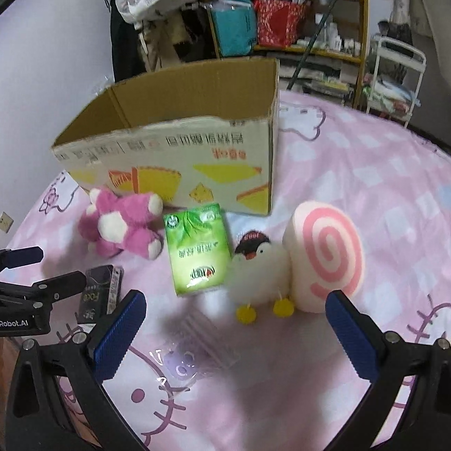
[request] Which way would a fan aimed from the black tissue pack at pixel <99, 293> at the green tissue pack at pixel <197, 250> push the air, right or left as seen by the camera?
[reply] Right
[request] Pulling the pink swirl roll plush at pixel <326, 256> toward the side edge of the photo it's farthest from: right or left?
[reply] Left
[request] With only leftward moves allowed in the camera's view, which of the white penguin plush at pixel <257, 273> or the pink swirl roll plush at pixel <326, 256> should be moved to close the gap between them?
[reply] The pink swirl roll plush
[request] To widen the gap between the white penguin plush at pixel <257, 273> and the black tissue pack at pixel <99, 293> by nudging only the black tissue pack at pixel <99, 293>, which side of the black tissue pack at pixel <99, 293> do you touch, left or right, in the camera's view?
[reply] Right
